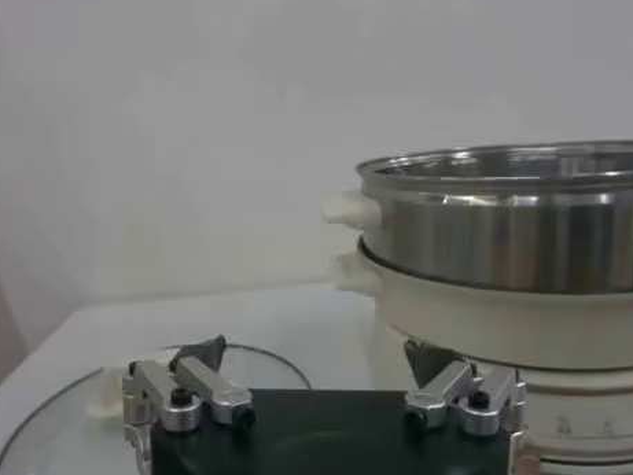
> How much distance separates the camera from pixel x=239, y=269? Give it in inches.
30.8
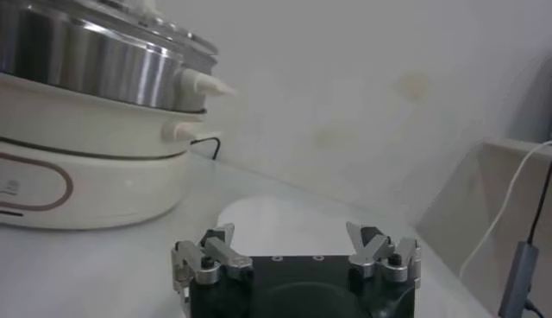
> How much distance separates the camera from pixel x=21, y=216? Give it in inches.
10.2
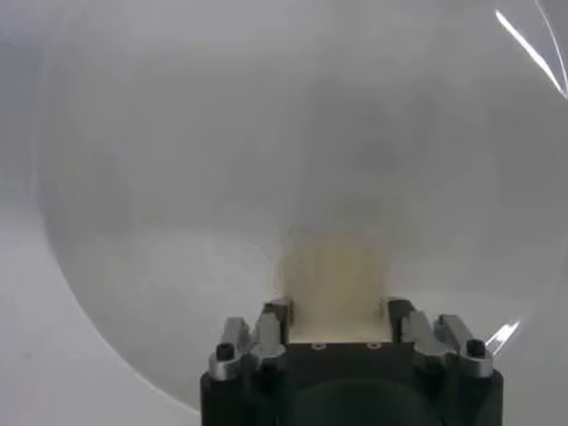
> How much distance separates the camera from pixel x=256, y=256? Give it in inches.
9.3
